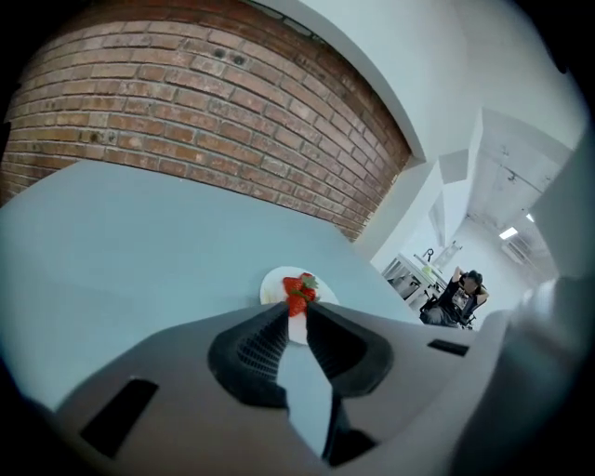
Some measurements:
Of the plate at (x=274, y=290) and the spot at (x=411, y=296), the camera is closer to the plate at (x=274, y=290).
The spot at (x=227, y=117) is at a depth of 0.348 metres.
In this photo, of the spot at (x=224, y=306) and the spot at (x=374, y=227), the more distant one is the spot at (x=374, y=227).
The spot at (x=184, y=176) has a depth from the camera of 0.395 metres.
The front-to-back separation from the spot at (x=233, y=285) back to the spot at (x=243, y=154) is 0.240 metres.
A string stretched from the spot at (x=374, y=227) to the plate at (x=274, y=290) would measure 0.956 metres.
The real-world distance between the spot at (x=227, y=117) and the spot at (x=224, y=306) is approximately 0.535 metres.
